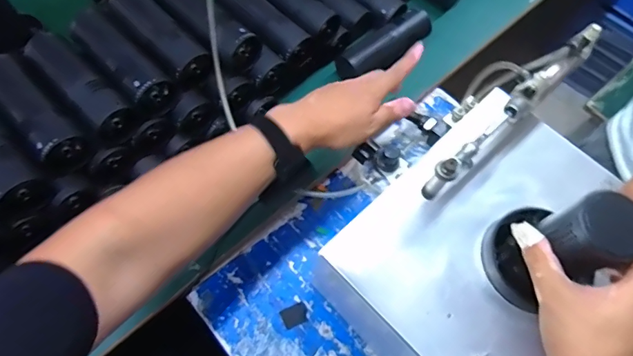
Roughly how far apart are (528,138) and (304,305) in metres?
0.335

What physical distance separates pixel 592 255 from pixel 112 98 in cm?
49.2

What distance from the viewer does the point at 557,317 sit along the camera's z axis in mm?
352

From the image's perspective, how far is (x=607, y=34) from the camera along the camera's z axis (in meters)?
1.460

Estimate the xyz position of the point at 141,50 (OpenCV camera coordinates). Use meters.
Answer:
(-0.217, -0.159, 0.537)

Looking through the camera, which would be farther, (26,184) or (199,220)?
(26,184)

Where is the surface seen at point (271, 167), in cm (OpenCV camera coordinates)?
(-4.5, -1.1, 43.4)

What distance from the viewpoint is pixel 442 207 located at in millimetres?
468

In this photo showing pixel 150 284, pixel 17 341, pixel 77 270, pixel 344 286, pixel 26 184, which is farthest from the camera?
pixel 344 286

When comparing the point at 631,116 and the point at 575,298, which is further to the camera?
the point at 631,116

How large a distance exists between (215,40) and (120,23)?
124 mm

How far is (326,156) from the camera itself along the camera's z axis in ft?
2.102

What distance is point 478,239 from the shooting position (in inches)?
17.68

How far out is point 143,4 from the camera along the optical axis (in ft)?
1.796

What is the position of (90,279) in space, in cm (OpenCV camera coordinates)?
(-17.3, 7.7, 33.3)

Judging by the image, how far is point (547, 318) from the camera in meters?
0.357

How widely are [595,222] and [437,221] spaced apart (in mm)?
147

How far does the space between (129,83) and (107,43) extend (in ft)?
0.249

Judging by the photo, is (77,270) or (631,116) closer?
(77,270)

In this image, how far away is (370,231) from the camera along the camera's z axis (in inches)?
18.11

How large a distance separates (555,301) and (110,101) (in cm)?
47.6

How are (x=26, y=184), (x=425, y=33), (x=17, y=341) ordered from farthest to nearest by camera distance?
(x=425, y=33) → (x=26, y=184) → (x=17, y=341)

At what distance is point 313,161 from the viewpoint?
63.3 cm
